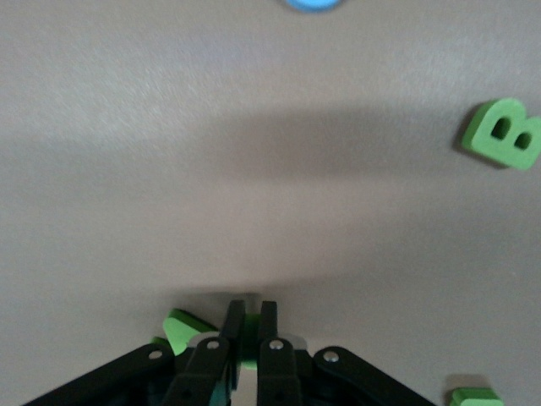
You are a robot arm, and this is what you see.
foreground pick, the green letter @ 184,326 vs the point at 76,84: point at 76,84
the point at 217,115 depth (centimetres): 14.2
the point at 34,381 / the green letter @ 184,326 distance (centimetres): 9.5
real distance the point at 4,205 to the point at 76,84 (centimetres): 6.7
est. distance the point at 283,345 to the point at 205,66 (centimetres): 11.5
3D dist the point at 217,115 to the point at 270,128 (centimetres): 2.4
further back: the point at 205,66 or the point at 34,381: point at 34,381
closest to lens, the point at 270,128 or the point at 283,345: point at 283,345
